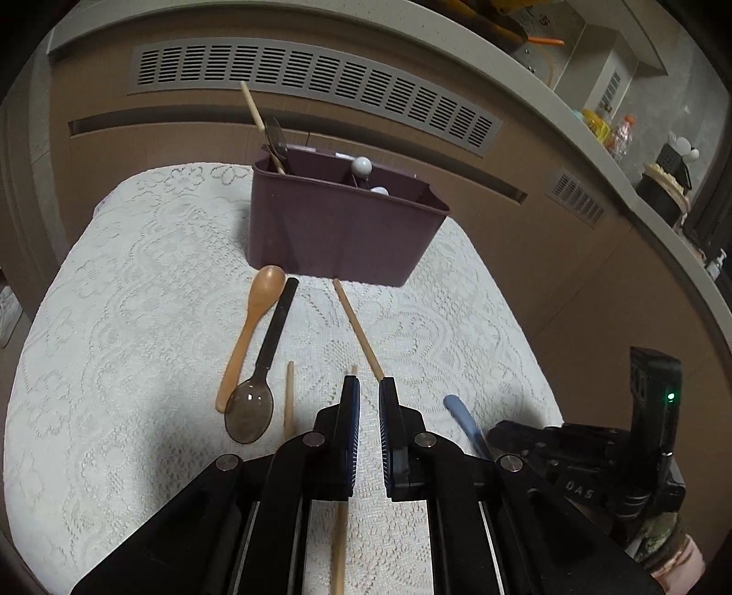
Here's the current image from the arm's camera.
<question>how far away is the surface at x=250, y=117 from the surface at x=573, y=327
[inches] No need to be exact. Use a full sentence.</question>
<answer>The Euclidean distance from the surface at x=573, y=327 to the surface at x=250, y=117 measures 39 inches.</answer>
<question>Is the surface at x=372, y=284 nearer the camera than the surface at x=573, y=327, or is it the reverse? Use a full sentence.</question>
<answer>From the camera's viewpoint, the closer of the surface at x=372, y=284 and the surface at x=573, y=327 is the surface at x=372, y=284.</answer>
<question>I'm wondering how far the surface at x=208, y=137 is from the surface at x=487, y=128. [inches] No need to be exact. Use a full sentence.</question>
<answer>A string stretched from the surface at x=487, y=128 to the surface at x=208, y=137 would measure 17 inches.</answer>
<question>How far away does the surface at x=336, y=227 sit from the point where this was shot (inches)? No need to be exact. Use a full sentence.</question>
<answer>The distance from the camera to the surface at x=336, y=227 is 10 inches.</answer>
